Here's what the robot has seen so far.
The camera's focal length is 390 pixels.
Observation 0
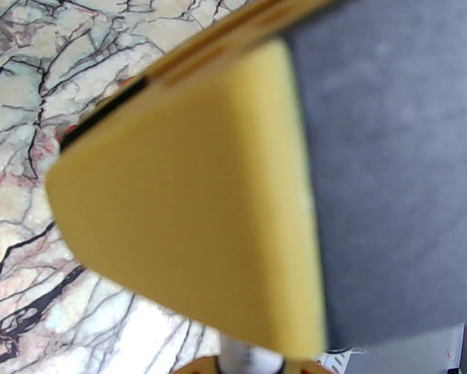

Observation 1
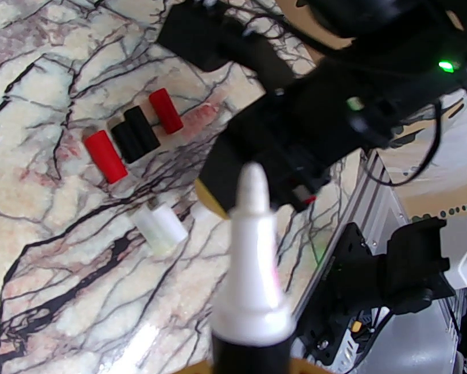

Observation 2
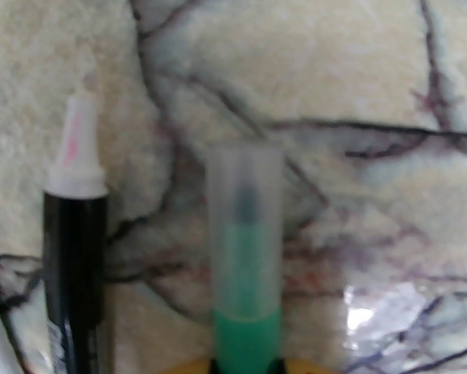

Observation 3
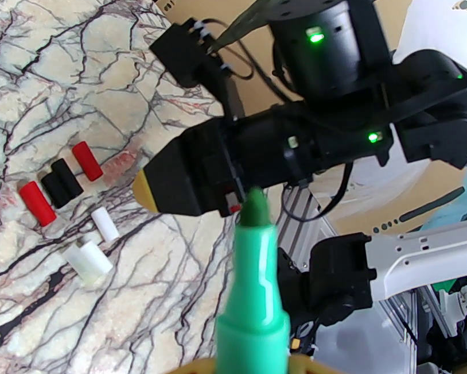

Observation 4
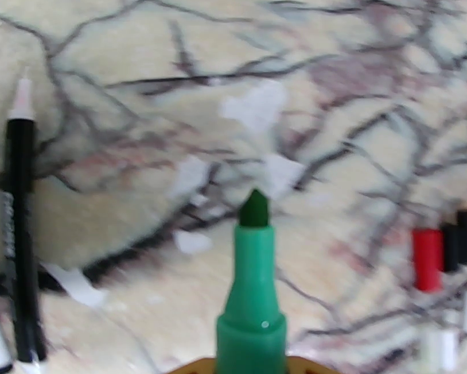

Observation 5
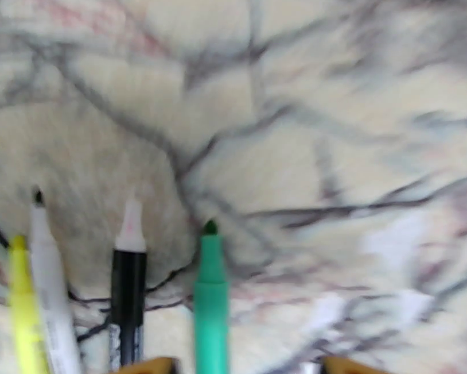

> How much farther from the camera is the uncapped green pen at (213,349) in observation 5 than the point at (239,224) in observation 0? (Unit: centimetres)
10.8 cm
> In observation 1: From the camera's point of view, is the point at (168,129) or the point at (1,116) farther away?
the point at (168,129)
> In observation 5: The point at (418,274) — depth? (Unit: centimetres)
16.9 cm
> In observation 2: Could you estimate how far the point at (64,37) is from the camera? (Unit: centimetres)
7.7 cm
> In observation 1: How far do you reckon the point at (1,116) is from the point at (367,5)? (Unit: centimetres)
23.1 cm
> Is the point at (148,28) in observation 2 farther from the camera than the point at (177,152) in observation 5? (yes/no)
no
